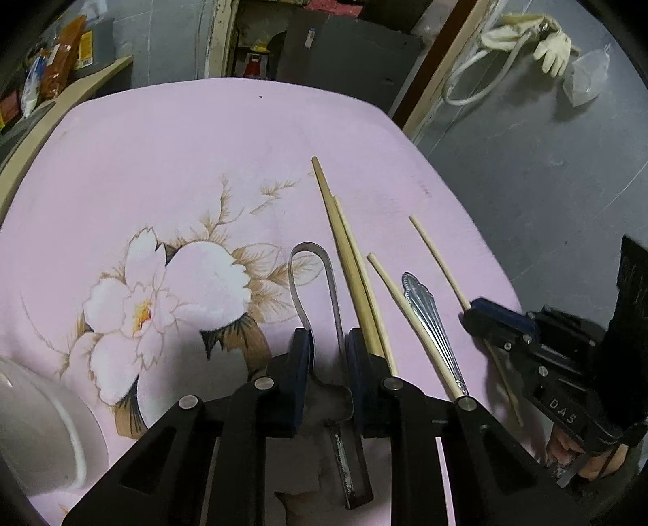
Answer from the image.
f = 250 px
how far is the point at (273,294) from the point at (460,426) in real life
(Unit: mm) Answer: 105 millimetres
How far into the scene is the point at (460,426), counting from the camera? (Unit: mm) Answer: 55 millimetres
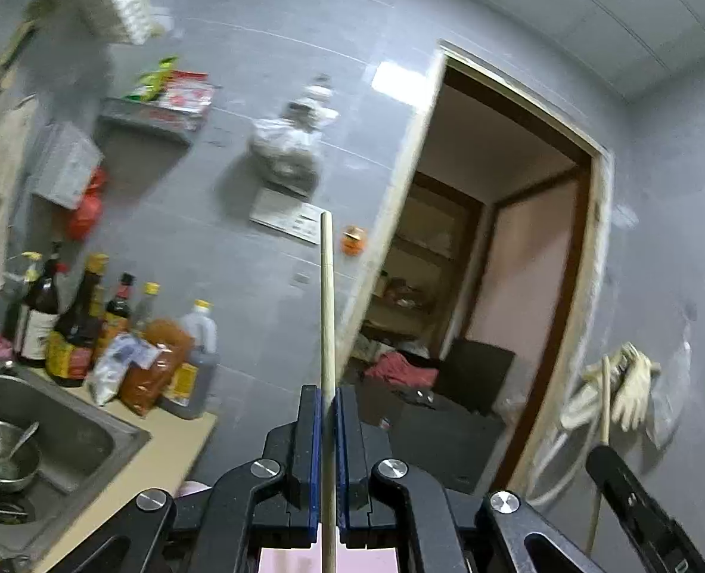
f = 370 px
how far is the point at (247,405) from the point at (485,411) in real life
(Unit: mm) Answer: 1014 millimetres
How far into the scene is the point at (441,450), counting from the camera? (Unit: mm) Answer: 1280 millimetres
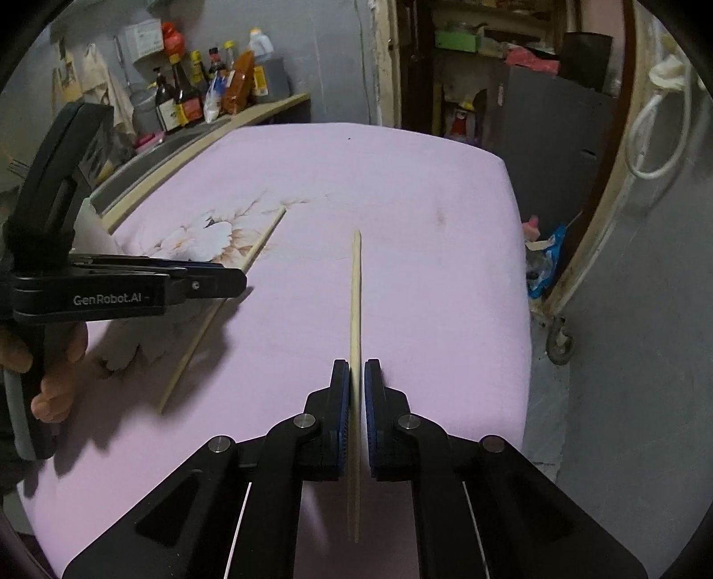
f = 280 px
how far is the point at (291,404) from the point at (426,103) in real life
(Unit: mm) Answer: 1442 millimetres
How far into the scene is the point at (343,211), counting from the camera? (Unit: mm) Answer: 222 millimetres
